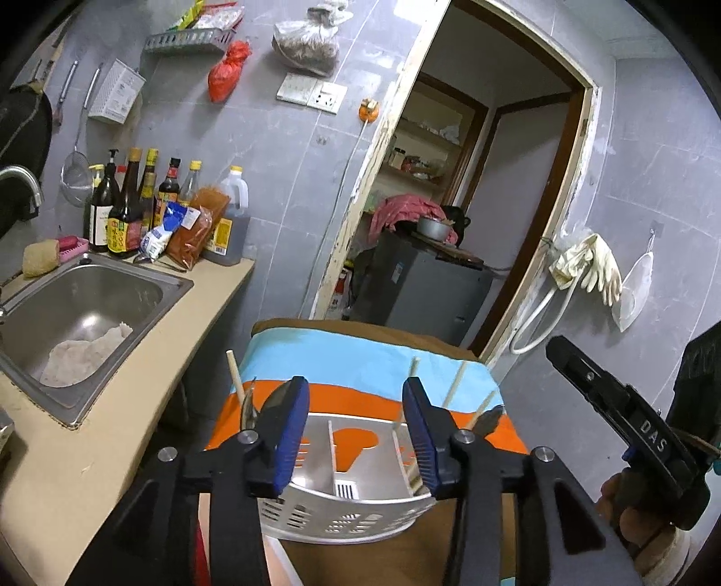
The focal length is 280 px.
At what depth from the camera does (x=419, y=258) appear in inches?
46.74

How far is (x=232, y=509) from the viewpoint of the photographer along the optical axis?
5.1 cm

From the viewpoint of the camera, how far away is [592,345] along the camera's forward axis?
2.236ft

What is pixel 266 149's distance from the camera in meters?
0.61

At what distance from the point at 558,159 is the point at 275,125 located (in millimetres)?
1058

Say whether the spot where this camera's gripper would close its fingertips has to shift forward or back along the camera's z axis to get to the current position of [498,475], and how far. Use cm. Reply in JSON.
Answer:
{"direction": "back", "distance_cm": 7.0}

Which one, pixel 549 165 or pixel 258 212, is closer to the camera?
pixel 258 212

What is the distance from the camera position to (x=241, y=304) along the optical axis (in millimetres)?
807

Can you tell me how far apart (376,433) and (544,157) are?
5.190 feet

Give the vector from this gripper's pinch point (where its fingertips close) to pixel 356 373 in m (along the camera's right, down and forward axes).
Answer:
(-0.001, 0.061, 0.314)

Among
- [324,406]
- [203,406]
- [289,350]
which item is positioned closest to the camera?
[324,406]

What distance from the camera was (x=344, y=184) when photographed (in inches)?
27.28

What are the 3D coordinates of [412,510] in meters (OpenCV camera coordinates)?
(0.044, 0.155, 0.175)

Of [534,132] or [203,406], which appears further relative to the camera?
[534,132]

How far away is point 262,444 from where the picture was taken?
7.7 centimetres

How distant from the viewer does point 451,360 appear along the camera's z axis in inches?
23.07

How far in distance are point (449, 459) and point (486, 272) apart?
140.2 cm

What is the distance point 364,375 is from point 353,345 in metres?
0.08

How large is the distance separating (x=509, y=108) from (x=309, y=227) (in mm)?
1803

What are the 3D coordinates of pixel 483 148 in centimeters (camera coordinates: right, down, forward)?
(93.5, -121.5, 162.1)

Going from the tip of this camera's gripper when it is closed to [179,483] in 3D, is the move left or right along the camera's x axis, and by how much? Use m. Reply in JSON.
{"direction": "left", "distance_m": 0.052}

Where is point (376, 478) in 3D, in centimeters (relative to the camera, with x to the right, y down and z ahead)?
(1.9, 15.8, 23.3)

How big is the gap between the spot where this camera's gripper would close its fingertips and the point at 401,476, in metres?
0.13

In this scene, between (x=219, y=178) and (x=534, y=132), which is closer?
(x=219, y=178)

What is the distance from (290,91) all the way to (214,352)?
852mm

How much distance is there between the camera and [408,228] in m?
1.63

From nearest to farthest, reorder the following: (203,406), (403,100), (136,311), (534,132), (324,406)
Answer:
1. (324,406)
2. (136,311)
3. (403,100)
4. (203,406)
5. (534,132)
